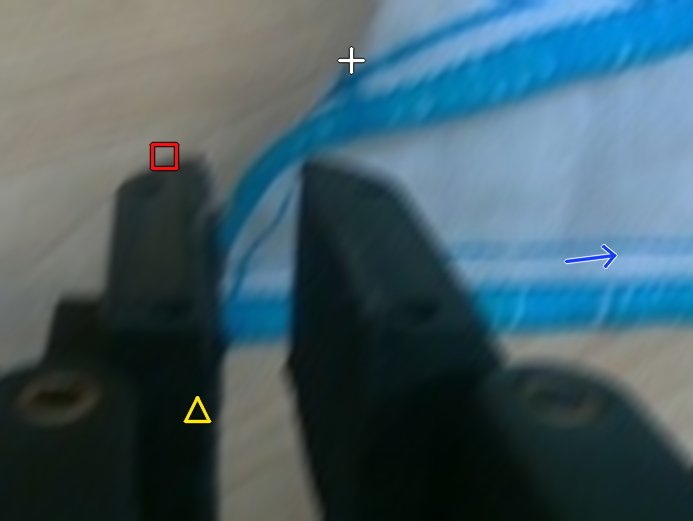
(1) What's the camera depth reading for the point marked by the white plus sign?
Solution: Approximately 16.6 cm.
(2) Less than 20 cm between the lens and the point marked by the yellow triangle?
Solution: yep
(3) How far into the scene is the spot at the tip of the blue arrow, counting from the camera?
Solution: The spot at the tip of the blue arrow sits about 16.2 cm away.
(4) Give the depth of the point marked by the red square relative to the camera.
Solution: It's 15.2 cm away.
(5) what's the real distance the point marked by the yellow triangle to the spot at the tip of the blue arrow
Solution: They're about 9.8 cm apart.
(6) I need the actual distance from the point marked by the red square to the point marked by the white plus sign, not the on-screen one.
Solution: About 3.6 cm.
